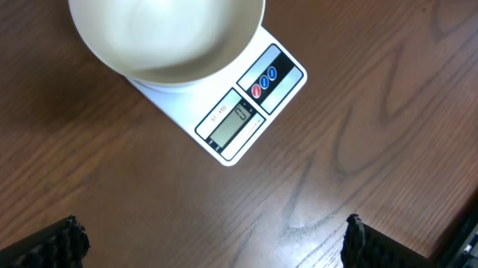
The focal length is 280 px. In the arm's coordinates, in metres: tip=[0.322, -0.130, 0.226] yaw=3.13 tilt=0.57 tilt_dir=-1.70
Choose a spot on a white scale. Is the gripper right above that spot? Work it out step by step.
White scale: at (225, 108)
Where the gripper would land: (200, 189)
Offset right in the picture ≈ 0.027 m
Offset up in the picture ≈ 0.092 m
Picture right, in the arm's axes = (cos(yaw), sin(yaw)) = (cos(3.13), sin(3.13)) = (-1.000, 0.012)
Picture up, in the arm's axes = (-sin(yaw), cos(yaw)) = (-0.012, -1.000)
Move = offset right * picture right + offset up * picture up = 0.027 * (-1.000, 0.012) + 0.092 * (-0.012, -1.000) = (-0.028, -0.092) m
Goal = tip + move = (0.322, -0.130) + (-0.028, -0.092) = (0.294, -0.222) m
Length of the move = sqrt((-0.028)^2 + (-0.092)^2) = 0.096 m
Lined up (within 0.02 m)? 0.096 >= 0.02, so no
